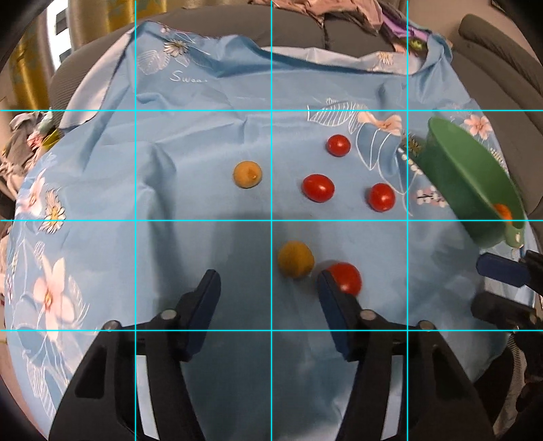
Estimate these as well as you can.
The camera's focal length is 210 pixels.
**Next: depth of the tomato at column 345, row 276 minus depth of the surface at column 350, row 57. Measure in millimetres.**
-264 millimetres

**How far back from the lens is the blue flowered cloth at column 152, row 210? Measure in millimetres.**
146 millimetres

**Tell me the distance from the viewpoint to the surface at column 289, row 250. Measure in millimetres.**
145 millimetres

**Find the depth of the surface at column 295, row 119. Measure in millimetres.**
235 millimetres

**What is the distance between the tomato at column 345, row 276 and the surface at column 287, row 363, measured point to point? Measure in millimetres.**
73 millimetres

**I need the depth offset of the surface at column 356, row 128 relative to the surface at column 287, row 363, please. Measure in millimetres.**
129 millimetres

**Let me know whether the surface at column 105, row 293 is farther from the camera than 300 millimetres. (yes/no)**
no

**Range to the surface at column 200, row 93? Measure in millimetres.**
253 millimetres

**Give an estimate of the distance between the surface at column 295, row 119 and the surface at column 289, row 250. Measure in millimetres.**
173 millimetres

